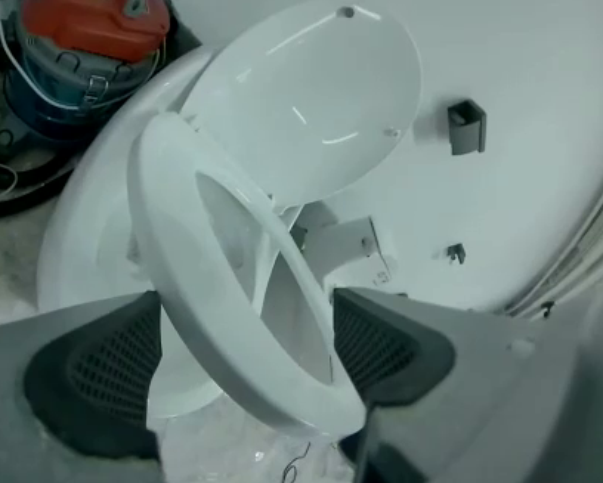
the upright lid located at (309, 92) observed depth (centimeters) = 32
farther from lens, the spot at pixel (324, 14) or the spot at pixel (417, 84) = spot at pixel (417, 84)
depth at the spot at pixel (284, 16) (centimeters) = 21
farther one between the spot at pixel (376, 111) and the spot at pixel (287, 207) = spot at pixel (287, 207)
